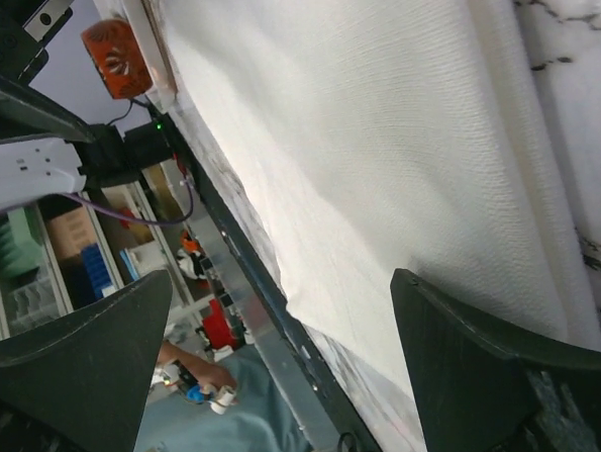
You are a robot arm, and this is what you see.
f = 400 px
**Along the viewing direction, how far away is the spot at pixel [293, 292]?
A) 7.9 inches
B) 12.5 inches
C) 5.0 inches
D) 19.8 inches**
B

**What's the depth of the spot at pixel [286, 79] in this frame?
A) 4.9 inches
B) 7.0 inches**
B

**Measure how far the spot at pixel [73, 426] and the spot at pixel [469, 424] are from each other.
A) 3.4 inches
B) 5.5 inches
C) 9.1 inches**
A

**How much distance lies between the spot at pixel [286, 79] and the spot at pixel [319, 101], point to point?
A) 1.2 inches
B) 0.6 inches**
A

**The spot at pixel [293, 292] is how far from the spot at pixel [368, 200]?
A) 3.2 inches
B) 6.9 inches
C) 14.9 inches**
B

